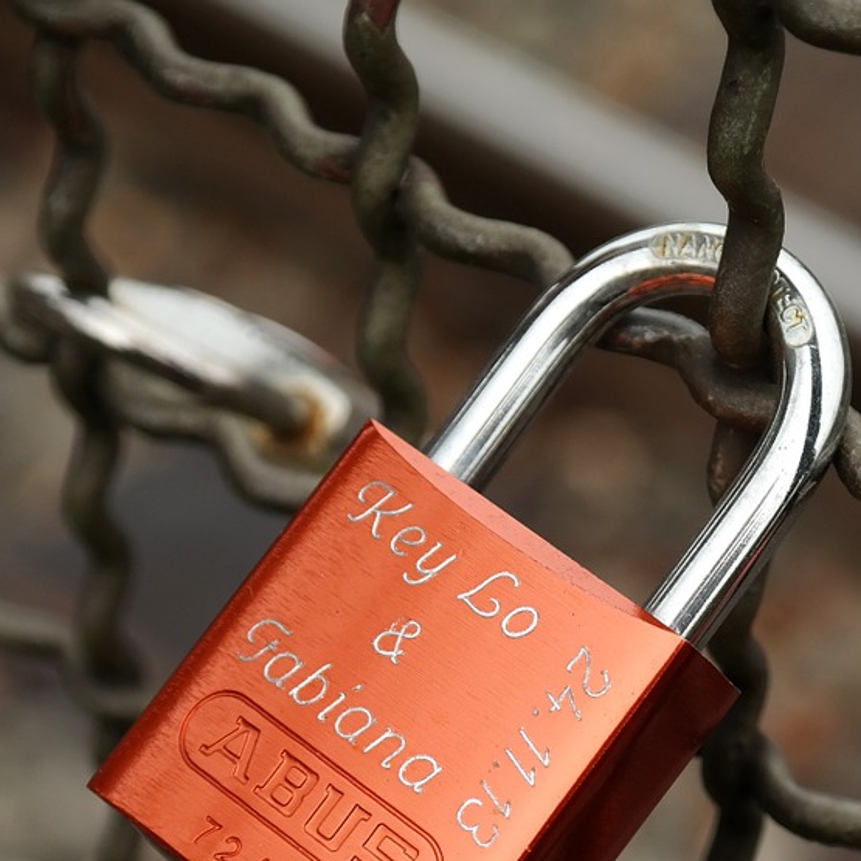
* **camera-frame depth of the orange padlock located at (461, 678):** 26.4 centimeters
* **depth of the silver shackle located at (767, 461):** 26.5 centimeters
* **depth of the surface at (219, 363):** 31.3 centimeters
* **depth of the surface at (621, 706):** 26.0 centimeters
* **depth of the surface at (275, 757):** 26.9 centimeters
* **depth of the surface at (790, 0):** 25.9 centimeters
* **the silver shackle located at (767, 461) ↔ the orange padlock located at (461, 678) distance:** 3.1 centimeters
